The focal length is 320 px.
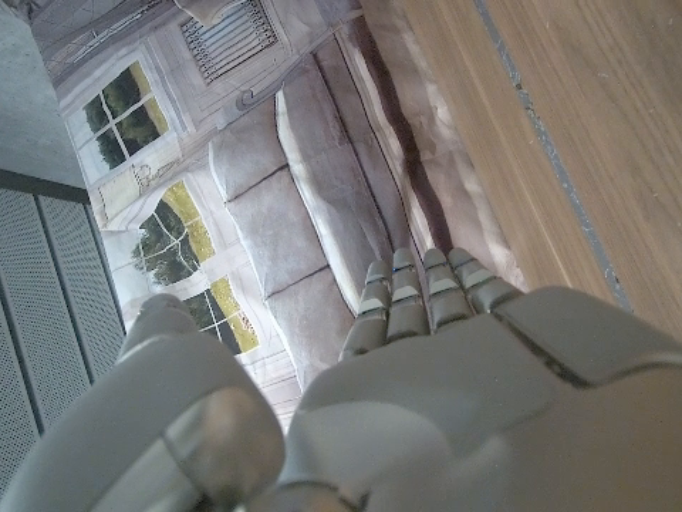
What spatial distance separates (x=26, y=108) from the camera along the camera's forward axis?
1.174 m

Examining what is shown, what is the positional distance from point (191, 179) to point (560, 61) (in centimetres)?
62.1

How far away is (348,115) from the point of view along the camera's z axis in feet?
1.939

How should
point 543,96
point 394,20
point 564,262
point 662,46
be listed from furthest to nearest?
point 394,20
point 564,262
point 543,96
point 662,46

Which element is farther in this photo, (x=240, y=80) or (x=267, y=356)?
(x=240, y=80)

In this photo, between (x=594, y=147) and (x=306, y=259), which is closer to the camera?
(x=594, y=147)

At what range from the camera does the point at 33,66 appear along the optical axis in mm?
1046

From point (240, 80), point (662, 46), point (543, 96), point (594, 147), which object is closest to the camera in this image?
point (662, 46)

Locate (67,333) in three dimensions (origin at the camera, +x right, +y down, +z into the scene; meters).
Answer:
(-1.025, 0.272, 1.299)

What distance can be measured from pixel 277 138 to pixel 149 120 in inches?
14.59

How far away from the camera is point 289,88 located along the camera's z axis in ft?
2.031

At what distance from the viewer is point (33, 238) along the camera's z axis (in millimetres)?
1350

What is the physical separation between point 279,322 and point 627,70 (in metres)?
0.555

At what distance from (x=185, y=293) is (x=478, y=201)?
647 millimetres

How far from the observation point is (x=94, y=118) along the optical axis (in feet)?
2.652

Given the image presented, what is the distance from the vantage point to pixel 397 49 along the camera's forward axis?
61.1cm

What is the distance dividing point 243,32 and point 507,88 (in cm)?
62.4

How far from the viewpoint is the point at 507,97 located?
1.126ft

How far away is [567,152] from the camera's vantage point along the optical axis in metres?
0.270

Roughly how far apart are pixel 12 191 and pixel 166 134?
1051 millimetres

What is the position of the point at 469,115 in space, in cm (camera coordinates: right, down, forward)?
(20.4, -20.2, 48.5)

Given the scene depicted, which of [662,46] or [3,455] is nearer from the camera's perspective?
[662,46]

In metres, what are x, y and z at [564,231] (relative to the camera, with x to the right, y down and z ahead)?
(0.249, -0.025, 0.329)
